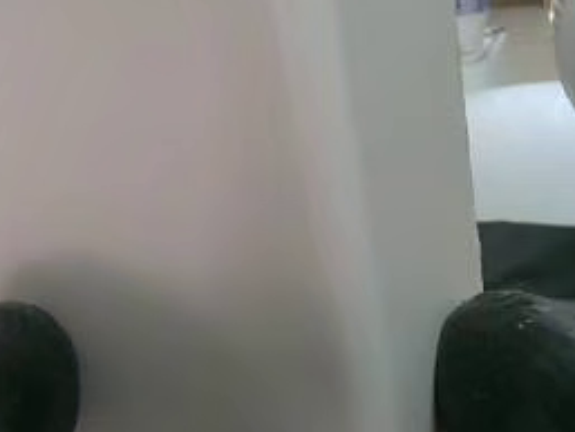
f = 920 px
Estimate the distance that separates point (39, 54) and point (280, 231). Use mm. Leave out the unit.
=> 29
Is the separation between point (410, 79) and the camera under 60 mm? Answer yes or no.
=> no
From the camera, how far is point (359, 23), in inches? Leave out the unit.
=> 3
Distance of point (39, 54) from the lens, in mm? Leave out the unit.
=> 86
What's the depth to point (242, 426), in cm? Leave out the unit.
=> 9
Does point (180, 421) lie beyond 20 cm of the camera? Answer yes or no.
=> no
